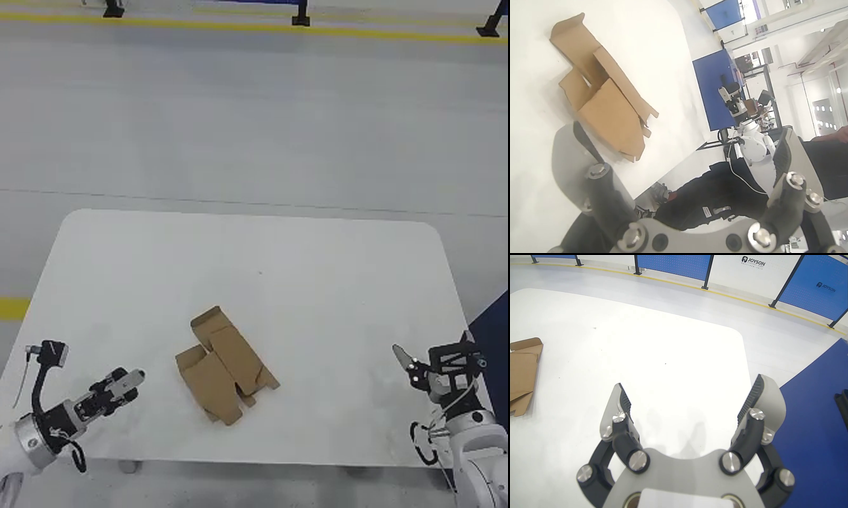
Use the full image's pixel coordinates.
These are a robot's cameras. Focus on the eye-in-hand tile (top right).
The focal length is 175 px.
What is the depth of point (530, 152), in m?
0.177
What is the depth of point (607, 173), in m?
0.075
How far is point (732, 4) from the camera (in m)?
4.646
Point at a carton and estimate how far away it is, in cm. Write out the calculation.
Position in the image: (605, 93)
Edges: (553, 27), (643, 149)
Size in pixels = √((643 − 553)² + (149 − 27)²) = 152 px
Real size ≈ 22.7 cm
Distance = focal length × real size / size in pixels = 175 × 22.7 / 152 = 26.1 cm
